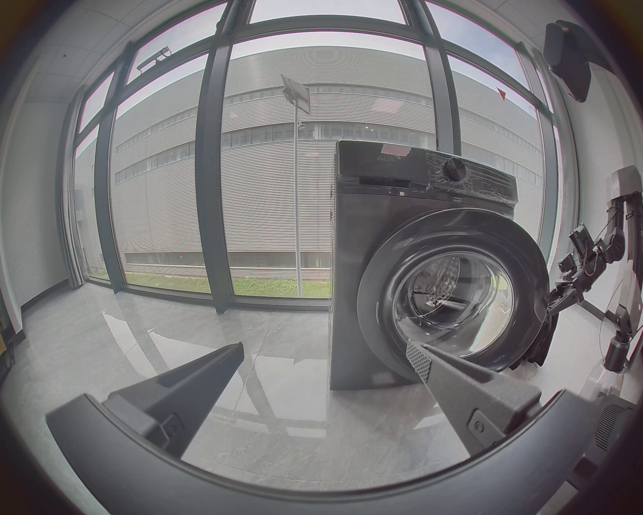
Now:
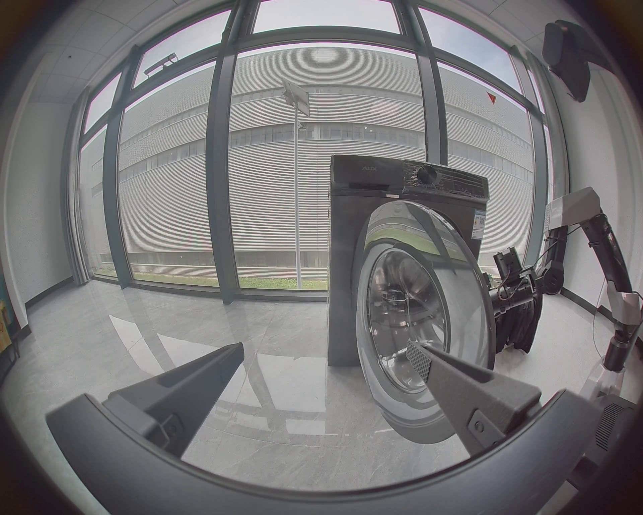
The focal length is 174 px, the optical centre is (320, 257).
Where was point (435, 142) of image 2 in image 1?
[447, 141]
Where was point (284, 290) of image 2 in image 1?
[282, 298]
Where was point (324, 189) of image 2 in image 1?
[325, 189]
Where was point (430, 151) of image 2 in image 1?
[442, 147]
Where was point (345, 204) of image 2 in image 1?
[352, 202]
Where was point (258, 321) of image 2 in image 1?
[253, 333]
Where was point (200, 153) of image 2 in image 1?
[192, 150]
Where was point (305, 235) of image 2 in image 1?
[306, 235]
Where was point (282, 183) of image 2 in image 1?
[280, 181]
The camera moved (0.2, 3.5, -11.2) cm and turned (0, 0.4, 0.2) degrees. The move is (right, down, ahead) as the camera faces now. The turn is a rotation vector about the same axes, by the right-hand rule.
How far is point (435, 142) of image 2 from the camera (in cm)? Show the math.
Match in image 1: (447, 141)
Lens distortion: too large to triangulate
Depth ≈ 87.5 cm
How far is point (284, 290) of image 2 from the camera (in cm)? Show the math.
Match in image 1: (282, 298)
Lens distortion: small
With the camera's turn undone = (282, 298) rotated by (0, -0.4, -0.2) degrees = (281, 298)
Parallax in y = 298 - 290 = 8 px, too small to triangulate
Depth ≈ 131.0 cm
